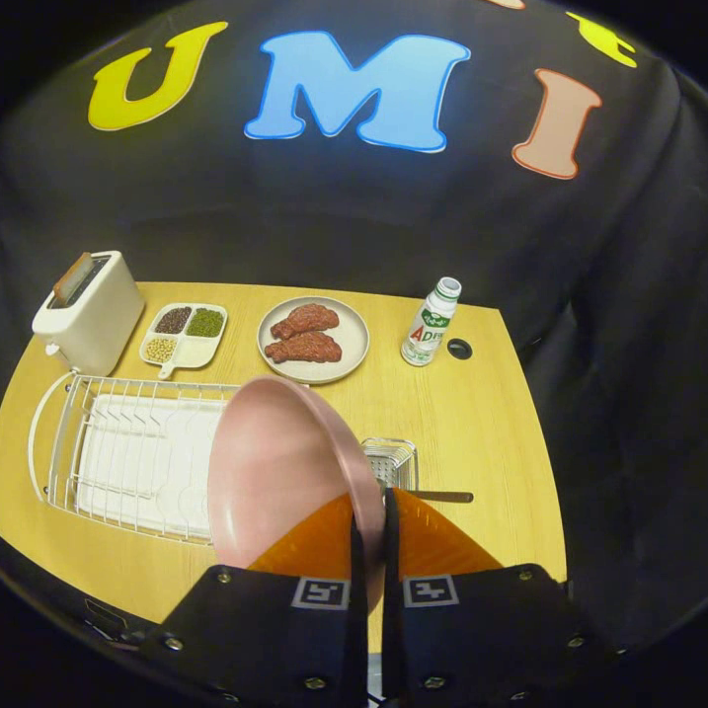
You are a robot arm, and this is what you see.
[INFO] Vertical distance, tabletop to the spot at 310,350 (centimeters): 2.2
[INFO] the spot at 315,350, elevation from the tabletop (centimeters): 2.2
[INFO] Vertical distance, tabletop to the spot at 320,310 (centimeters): 2.8
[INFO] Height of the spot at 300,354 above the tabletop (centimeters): 2.0
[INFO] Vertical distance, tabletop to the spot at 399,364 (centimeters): 0.0
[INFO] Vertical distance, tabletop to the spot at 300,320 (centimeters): 2.6
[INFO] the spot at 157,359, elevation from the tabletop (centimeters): 1.5
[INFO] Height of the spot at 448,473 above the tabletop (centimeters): 0.0
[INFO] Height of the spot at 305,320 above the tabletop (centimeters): 2.6
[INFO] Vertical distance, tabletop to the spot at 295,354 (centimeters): 2.0
